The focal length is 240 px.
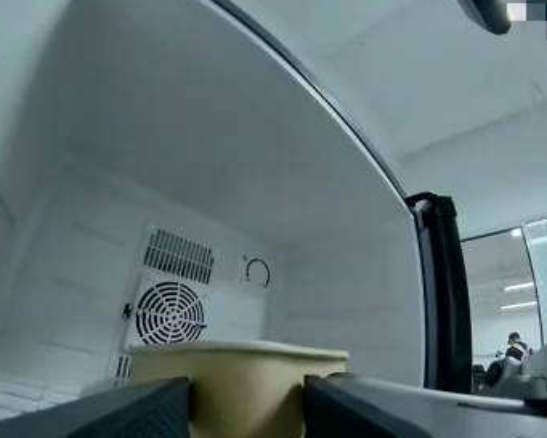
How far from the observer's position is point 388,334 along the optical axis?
0.236 meters

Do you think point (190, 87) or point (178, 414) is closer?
point (178, 414)

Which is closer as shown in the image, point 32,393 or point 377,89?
point 32,393

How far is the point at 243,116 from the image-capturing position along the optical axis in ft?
0.611

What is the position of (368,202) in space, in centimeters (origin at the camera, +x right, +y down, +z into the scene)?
(10.5, -1.9, 26.9)

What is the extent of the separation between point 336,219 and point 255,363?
0.239 m

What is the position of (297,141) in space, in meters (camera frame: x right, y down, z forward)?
(0.021, -0.065, 0.207)

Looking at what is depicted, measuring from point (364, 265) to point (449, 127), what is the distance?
276.8 cm

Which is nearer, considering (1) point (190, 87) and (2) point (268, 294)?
(1) point (190, 87)

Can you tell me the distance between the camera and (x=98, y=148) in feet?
0.670

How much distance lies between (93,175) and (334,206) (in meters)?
0.270

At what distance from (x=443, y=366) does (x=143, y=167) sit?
38.0 centimetres

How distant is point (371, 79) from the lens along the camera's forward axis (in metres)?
1.996

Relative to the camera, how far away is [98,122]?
178mm

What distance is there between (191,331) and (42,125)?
24.7cm

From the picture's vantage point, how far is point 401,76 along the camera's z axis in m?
1.920

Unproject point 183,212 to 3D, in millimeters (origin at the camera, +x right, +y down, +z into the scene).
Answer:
(-113, -10, 294)

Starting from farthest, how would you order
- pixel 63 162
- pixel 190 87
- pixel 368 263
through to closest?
1. pixel 368 263
2. pixel 63 162
3. pixel 190 87

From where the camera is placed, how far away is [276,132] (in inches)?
7.83

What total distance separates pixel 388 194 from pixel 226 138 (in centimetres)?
17.5

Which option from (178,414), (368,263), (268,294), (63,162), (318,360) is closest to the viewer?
(178,414)

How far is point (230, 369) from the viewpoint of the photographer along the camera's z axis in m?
0.080

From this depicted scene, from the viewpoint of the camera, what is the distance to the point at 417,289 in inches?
9.48
